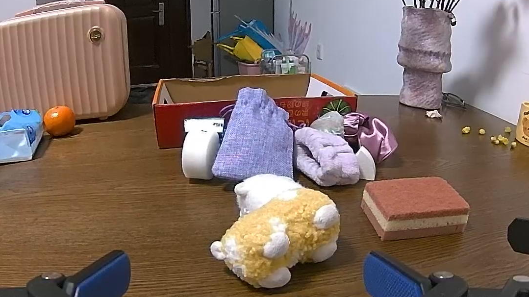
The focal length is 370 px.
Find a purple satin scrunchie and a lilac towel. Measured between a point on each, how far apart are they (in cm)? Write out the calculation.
Purple satin scrunchie: pixel (365, 131), depth ≈ 48.6 cm
Lilac towel: pixel (327, 160), depth ≈ 41.3 cm
Gap across the image ≈ 8.2 cm
Depth gap = 48.6 - 41.3 = 7.3 cm
Total distance = √(gap across the image² + depth gap²) = √(8.2² + 7.3²) = 11.0 cm
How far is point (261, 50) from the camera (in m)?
2.734
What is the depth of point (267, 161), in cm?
42.8
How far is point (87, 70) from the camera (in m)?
0.657
